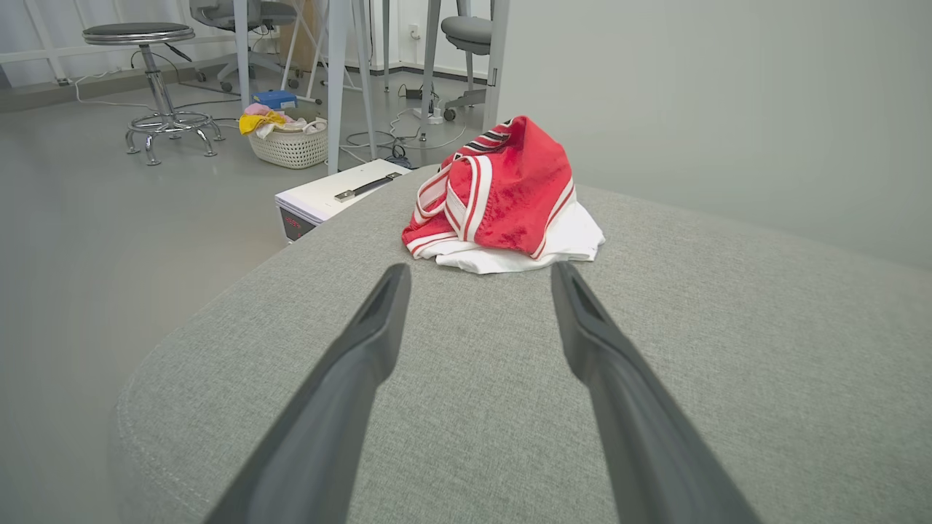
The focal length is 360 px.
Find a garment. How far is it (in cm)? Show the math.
Location: (499, 219)
Endpoints: (412, 254), (572, 180)
Span in pixels = √((572 - 412)² + (254 - 180)²) = 176 px
Physical span ≈ 15.9 cm
Distance = focal length × physical span / span in pixels = 360 × 15.9 / 176 = 32.5 cm
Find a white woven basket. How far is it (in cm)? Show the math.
Location: (293, 150)
Endpoints: (288, 131), (289, 167)
Span in pixels = √((289 - 288)² + (167 - 131)²) = 36 px
Physical span ≈ 13.4 cm
Distance = focal length × physical span / span in pixels = 360 × 13.4 / 36 = 134.0 cm
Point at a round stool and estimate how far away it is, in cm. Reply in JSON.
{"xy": [140, 33], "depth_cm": 108.9}
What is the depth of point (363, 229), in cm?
37.6
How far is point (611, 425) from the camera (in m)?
0.07
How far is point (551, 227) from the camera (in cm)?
32.4
